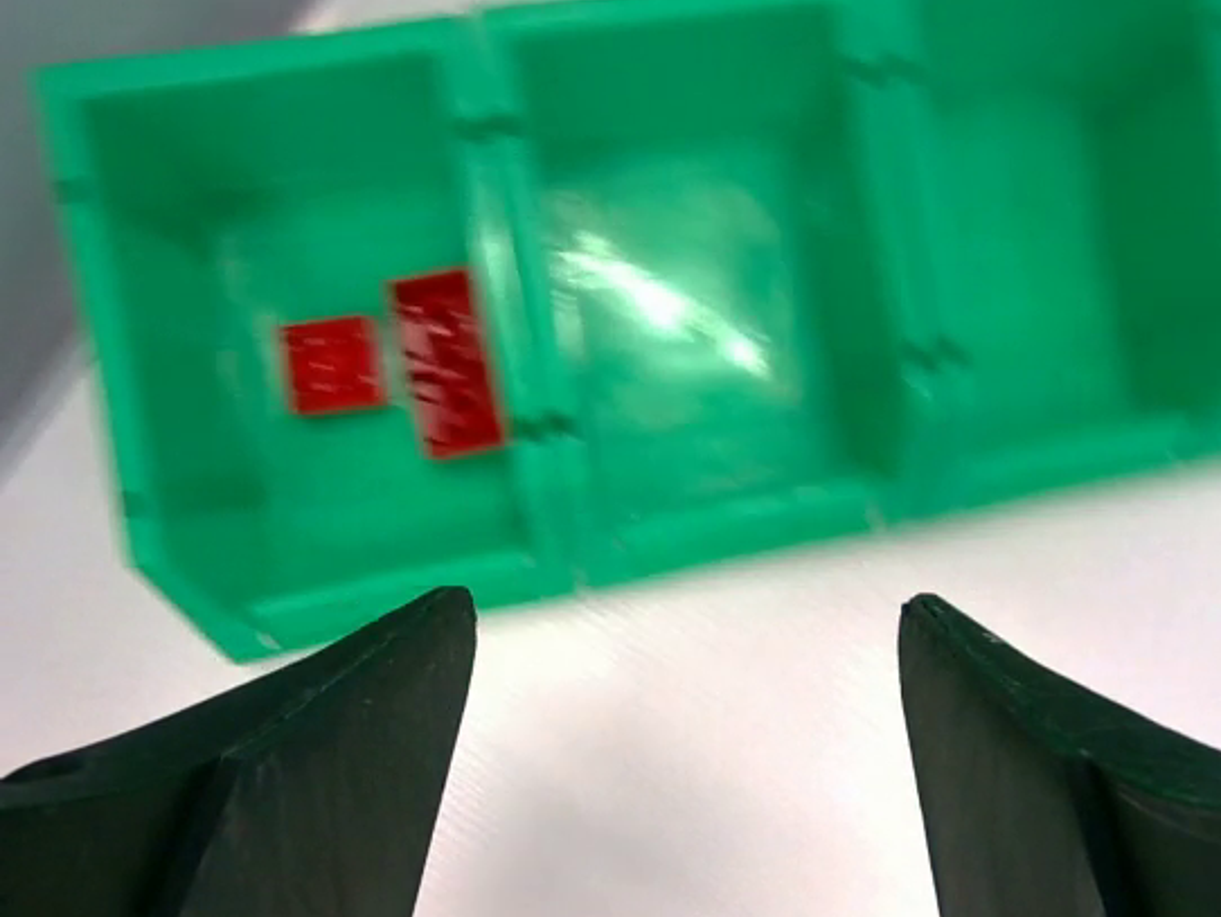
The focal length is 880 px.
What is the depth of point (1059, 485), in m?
0.314
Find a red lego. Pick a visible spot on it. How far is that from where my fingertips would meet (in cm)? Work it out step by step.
Where the fingertips would meet: pixel (679, 609), depth ≈ 14.9 cm
Red lego: pixel (332, 354), depth ≈ 30.4 cm
Forward = object depth - fingertip depth = 30.4 - 14.9 = 15.5 cm
Right of the fingertips ≈ -12.6 cm
Down from the fingertips ≈ -7.0 cm
Straight-line distance = √(forward² + right² + down²) = √(15.5² + (-12.6)² + (-7.0)²) = 21.2 cm
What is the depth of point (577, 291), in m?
0.331
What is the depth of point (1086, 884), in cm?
7.3
